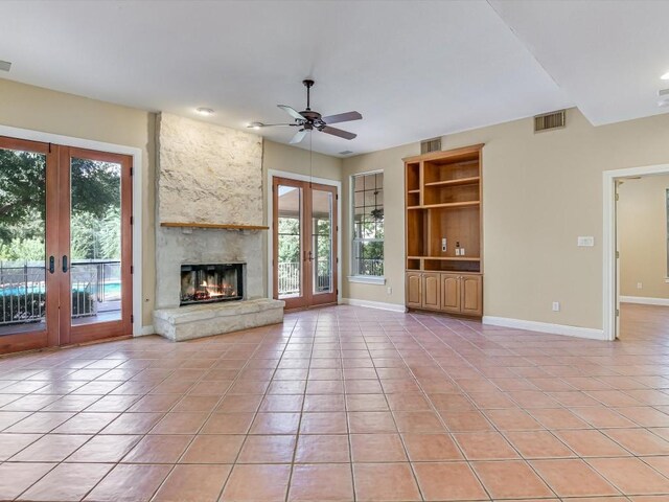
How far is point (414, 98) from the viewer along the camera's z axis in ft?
15.8

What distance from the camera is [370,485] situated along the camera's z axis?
1932mm

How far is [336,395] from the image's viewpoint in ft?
10.2

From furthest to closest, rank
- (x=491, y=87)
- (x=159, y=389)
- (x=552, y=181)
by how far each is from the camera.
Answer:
(x=552, y=181) → (x=491, y=87) → (x=159, y=389)

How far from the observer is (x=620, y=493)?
1.86m

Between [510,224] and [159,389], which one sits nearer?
[159,389]

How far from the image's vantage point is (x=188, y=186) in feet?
18.2

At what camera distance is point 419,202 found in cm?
700

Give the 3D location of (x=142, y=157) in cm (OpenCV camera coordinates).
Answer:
(-276, -135, 529)

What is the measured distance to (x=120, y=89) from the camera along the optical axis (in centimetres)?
452

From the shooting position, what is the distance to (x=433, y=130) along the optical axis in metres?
6.23

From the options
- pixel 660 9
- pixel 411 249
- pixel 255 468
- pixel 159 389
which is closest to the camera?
pixel 255 468

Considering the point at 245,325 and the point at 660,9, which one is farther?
the point at 245,325

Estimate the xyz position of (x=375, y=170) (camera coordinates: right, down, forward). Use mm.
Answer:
(858, -1662, 7629)

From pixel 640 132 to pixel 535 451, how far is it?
14.9 ft

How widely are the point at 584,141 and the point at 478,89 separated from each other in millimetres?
1835

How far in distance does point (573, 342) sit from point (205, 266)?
543 centimetres

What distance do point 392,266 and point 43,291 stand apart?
5510 mm

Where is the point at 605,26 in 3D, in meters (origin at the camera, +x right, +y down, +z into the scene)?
(2.02, -1.67, 2.74)

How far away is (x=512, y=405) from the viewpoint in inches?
114

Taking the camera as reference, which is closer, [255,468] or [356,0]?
[255,468]

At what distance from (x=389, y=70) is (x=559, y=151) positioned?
9.72 ft

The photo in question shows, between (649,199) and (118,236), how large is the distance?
1017 cm
